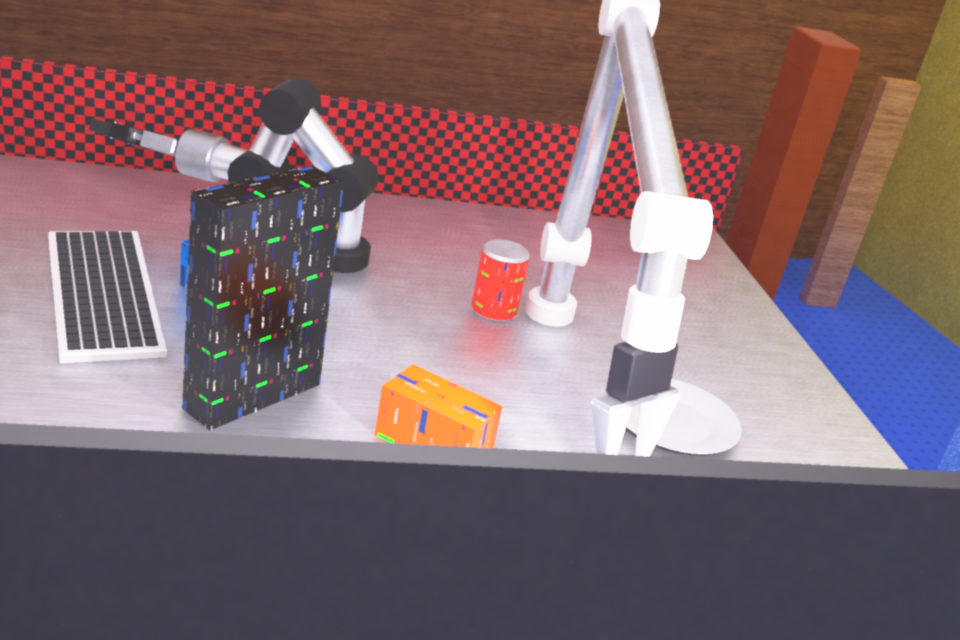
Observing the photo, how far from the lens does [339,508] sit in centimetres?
65.1

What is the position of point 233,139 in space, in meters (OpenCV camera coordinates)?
(-0.449, -0.329, 1.866)

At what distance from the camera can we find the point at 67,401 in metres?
1.234

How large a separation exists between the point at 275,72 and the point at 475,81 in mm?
705

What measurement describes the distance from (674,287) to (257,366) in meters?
0.520

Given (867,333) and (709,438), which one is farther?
(867,333)

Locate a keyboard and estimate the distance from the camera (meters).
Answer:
[103, 298], 1.421 meters

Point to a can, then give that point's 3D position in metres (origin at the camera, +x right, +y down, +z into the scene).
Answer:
[500, 280], at (0.031, -0.060, 1.557)

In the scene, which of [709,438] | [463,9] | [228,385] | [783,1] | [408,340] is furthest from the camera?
[783,1]

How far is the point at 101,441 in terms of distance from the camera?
1.994ft

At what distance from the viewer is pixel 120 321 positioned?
1.378 meters

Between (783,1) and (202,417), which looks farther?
(783,1)

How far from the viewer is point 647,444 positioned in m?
1.126

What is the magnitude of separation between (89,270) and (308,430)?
46.2 cm

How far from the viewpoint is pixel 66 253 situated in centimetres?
151.4

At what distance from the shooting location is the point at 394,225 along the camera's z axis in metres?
1.845

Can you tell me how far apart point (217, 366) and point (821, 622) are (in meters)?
0.723

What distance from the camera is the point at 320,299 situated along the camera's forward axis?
1.281 meters

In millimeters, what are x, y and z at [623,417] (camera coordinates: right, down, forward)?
(149, 101, 1065)
